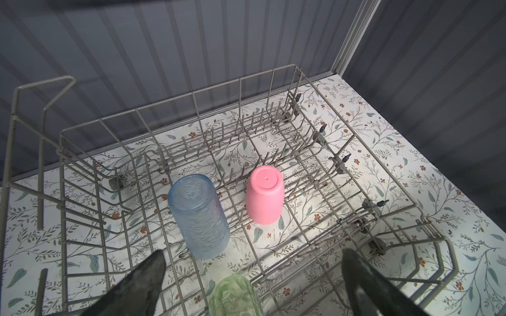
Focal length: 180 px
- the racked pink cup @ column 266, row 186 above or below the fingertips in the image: above
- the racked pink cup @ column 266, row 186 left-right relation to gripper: right
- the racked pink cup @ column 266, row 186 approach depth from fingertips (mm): 188
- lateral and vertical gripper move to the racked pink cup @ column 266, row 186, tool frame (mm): right by 25, down by 87
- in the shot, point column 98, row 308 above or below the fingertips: below
